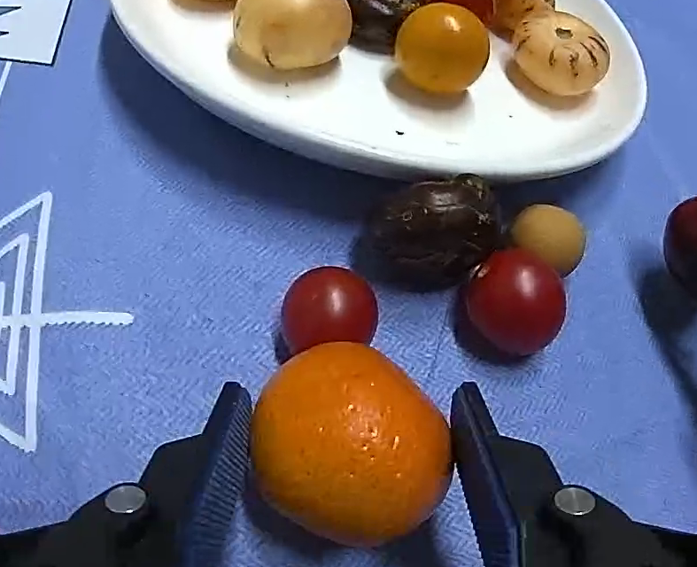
how far away is the dark wrinkled fruit at (x=435, y=230) from the camera in this shot
Answer: 0.149 m
Does the small tan fruit at (x=549, y=235) lie farther from the camera than the orange at (x=350, y=446)?
Answer: yes
What is the distance between the small tan fruit at (x=549, y=235) and the dark wrinkled fruit at (x=435, y=230), measured point to point?
Answer: 0.045 m
How far away from the viewer does the white plate at (x=438, y=160) sit?
Answer: 0.155 m
If I'm looking through this camera, how far away is the spot at (x=437, y=361)?
Answer: 0.162 m
Figure out whether the spot at (x=175, y=9) or the spot at (x=453, y=445) is nearer the camera.
Answer: the spot at (x=453, y=445)
Estimate the camera's range to the spot at (x=368, y=415).
Answer: 0.104 m
What depth does the camera see the spot at (x=546, y=268) at?
Answer: 0.155 m
